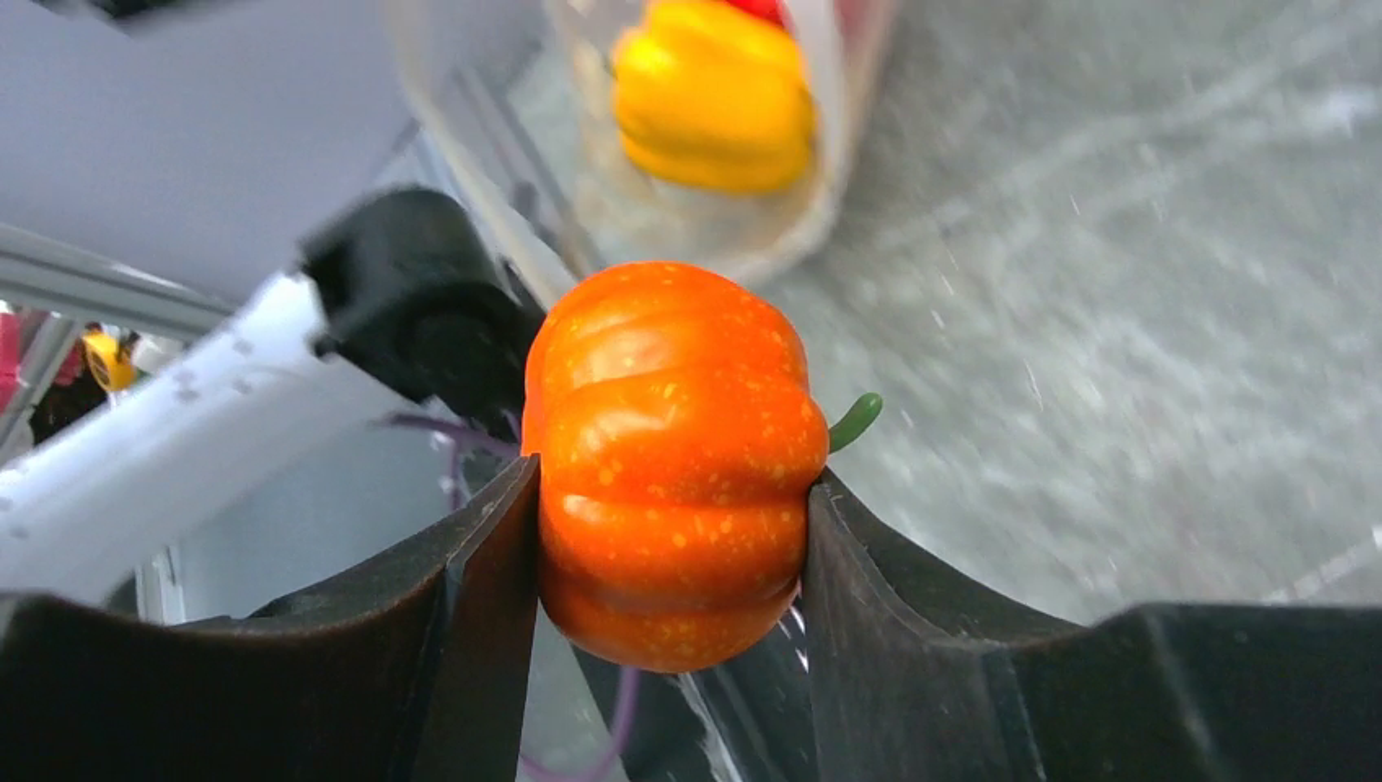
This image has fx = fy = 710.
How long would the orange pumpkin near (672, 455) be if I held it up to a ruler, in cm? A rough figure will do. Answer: around 8 cm
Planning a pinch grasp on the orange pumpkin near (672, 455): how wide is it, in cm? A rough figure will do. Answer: About 5 cm across.
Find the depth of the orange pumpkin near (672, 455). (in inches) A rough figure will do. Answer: I'd estimate 4 in.
